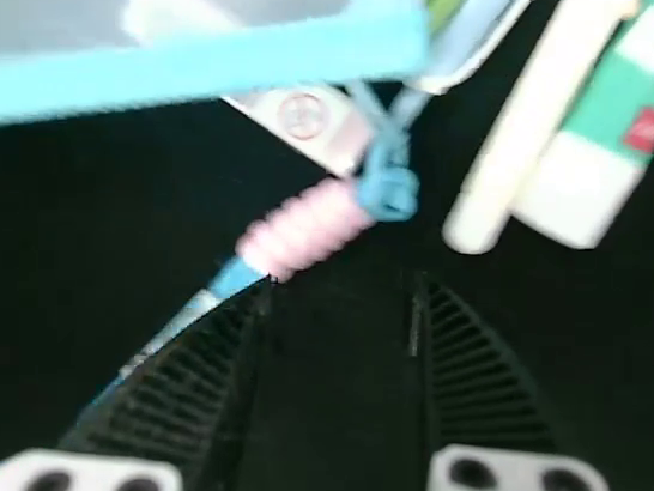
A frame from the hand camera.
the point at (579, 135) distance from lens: 12.9 centimetres
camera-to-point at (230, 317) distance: 11.5 centimetres
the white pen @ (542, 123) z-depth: 12.5 centimetres
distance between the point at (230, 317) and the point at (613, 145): 9.8 centimetres
